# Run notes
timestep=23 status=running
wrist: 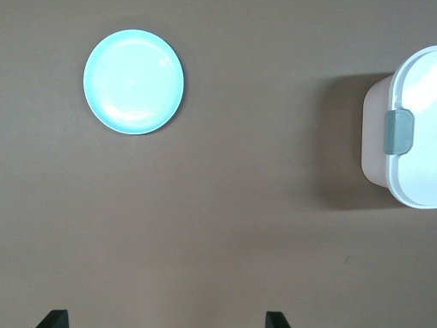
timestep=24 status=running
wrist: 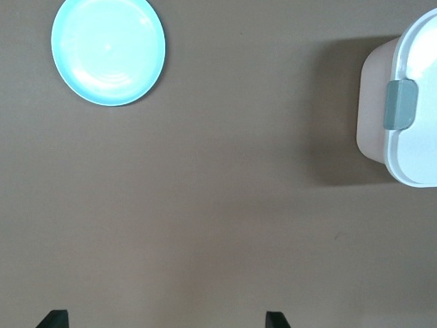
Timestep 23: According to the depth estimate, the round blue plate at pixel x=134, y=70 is 62cm from the camera.
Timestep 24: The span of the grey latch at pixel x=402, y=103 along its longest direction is 7cm.
